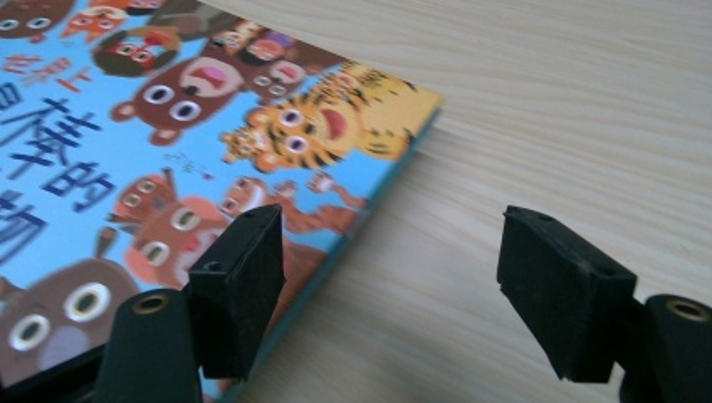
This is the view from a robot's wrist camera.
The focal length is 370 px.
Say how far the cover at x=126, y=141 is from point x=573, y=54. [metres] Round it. A string stretched from the cover at x=126, y=141 to point x=573, y=54 would measure 0.24 metres.
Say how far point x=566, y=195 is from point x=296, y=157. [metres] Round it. A string stretched from point x=566, y=195 to point x=296, y=157 would measure 0.12 metres.
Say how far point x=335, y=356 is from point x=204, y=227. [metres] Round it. A string stretched from point x=335, y=356 to point x=204, y=227 would measure 0.06 metres.
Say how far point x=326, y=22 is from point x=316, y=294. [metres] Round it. A string stretched from point x=326, y=22 to point x=316, y=294 would measure 0.19 metres.
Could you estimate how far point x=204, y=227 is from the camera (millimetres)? In camera coordinates, point x=204, y=227 has a depth of 124 millimetres.
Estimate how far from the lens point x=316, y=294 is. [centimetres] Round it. From the lens, point x=316, y=294 is about 14 centimetres away.
